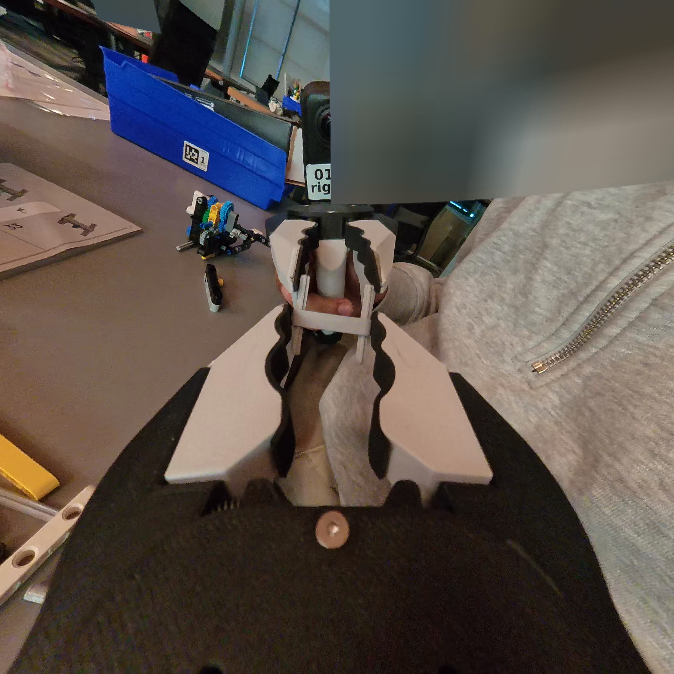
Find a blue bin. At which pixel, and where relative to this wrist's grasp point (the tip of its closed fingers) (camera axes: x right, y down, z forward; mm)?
[189, 134], offset (-234, -307, 297)

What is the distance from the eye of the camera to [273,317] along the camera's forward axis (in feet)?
0.394

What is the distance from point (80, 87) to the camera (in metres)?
0.553

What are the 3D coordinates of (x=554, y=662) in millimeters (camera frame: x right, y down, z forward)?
(29, 43, 37)

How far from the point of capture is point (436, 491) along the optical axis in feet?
0.210

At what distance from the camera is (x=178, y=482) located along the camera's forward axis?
0.202ft

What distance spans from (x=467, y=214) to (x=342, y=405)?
4.424 meters

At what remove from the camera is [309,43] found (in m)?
4.946

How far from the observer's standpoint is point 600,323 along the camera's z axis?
5.79 inches

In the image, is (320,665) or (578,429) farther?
(578,429)

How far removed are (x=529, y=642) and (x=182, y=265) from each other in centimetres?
32.2

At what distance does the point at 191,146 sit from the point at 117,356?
0.438m

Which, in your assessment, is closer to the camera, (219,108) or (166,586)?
(166,586)

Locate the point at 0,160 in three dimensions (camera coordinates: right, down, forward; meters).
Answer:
(-0.323, -0.169, 0.271)

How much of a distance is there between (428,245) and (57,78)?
3585 millimetres

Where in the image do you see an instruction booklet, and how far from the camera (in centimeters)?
(54, 222), 23.5 centimeters

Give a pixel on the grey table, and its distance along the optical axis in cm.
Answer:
(109,328), 19.1 cm

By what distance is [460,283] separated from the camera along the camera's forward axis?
9.48 inches

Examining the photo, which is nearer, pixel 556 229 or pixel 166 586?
pixel 166 586

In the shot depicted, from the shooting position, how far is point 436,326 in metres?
0.255

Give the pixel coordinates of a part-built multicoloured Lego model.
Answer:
(215, 230)
